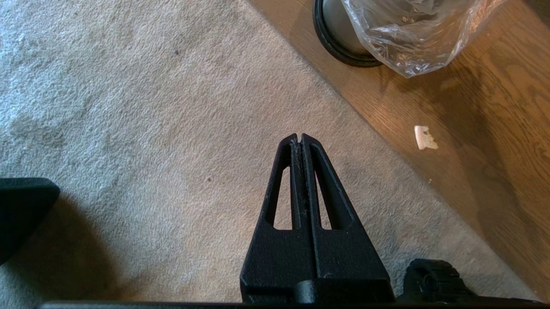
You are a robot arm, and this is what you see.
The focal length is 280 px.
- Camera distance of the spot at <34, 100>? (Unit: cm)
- 59.9 cm
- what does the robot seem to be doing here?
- probably picking up trash to put in a bin
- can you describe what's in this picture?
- a black gripper points over a beige carpet next to a brown wood floor, where there's a small pale scrap and a bin with a clear plastic bag in it.
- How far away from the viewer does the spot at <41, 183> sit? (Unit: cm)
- 54.1 cm
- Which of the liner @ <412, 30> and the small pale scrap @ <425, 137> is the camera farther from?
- the small pale scrap
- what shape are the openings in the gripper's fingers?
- they're long and narrow, roughly triangular.
